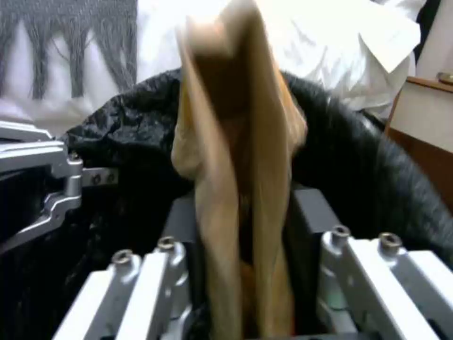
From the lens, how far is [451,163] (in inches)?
38.89

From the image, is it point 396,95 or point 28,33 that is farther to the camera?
point 396,95

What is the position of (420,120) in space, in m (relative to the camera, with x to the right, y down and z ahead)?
(0.731, -0.128, 0.869)

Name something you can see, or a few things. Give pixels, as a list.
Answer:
- brown paper bag [236,179]

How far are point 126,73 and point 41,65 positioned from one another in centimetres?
12.7

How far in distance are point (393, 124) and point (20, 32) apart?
1.16m

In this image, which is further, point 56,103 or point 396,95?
point 396,95

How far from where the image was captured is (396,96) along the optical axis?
3.019 ft

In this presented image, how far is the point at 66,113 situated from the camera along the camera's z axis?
1.346 ft

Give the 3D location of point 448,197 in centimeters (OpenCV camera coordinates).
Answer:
(95.7, 10.1, 99.5)

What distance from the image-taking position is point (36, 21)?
351mm

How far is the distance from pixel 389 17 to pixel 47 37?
93.5 cm

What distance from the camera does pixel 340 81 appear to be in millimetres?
748

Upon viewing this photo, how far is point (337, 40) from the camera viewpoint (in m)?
0.72

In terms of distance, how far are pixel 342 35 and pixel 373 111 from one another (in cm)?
32.6

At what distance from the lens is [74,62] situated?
386mm

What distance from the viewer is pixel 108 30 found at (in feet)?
1.30

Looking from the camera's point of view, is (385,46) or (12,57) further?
(385,46)
